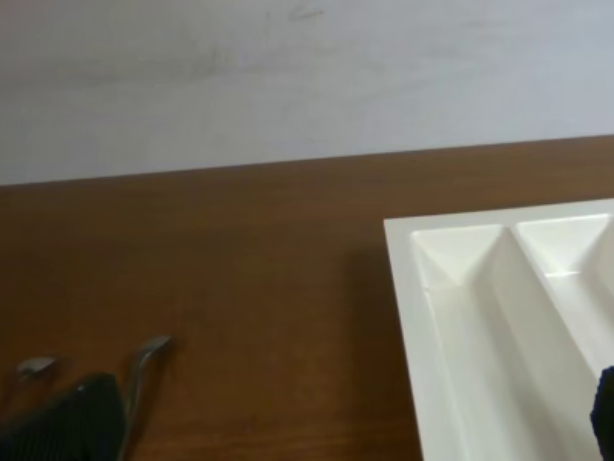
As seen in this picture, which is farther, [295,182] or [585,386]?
[295,182]

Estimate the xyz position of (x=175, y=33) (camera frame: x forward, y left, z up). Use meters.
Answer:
(0.564, 0.144, 0.219)

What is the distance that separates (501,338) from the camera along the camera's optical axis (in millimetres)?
327

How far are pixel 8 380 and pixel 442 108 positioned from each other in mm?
491

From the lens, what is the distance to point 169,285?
1.421 feet

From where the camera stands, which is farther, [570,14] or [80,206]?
[80,206]

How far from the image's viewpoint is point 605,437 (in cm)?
8.7

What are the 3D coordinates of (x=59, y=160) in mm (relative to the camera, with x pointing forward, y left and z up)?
(654, 306, 88)

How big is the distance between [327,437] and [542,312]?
0.150 meters

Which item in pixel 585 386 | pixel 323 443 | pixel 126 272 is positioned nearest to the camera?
pixel 585 386

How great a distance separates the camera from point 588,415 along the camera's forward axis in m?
0.242

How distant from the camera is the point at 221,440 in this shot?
0.292 metres

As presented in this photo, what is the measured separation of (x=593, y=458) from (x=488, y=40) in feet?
1.474

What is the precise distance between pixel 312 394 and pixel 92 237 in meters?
0.315

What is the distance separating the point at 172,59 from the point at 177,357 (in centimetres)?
36.4

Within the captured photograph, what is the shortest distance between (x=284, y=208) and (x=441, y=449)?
0.341 meters

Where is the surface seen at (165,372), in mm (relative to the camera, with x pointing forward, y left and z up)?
(345, 93, -94)

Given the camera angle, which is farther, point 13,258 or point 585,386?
point 13,258

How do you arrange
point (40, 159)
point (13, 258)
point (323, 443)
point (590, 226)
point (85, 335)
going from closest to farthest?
1. point (323, 443)
2. point (590, 226)
3. point (85, 335)
4. point (13, 258)
5. point (40, 159)

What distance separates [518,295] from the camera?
333 millimetres

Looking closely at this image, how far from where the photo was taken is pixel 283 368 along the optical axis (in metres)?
0.332

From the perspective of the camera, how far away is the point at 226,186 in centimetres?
58.5

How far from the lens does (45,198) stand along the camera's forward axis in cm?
61.9
